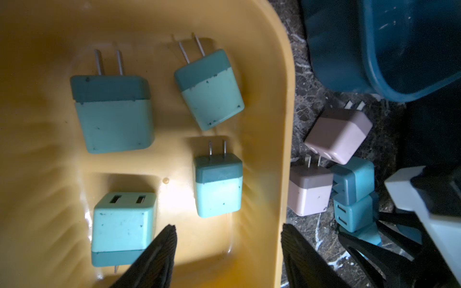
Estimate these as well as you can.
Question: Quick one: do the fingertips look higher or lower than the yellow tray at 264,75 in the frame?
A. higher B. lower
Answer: B

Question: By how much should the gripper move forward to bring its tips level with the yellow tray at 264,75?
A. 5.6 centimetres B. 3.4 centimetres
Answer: A

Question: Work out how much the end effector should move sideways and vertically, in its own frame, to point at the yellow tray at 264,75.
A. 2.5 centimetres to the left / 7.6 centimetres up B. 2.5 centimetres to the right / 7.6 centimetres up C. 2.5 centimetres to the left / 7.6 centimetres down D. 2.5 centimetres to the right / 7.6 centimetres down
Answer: B

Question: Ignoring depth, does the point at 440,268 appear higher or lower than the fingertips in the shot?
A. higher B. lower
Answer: B

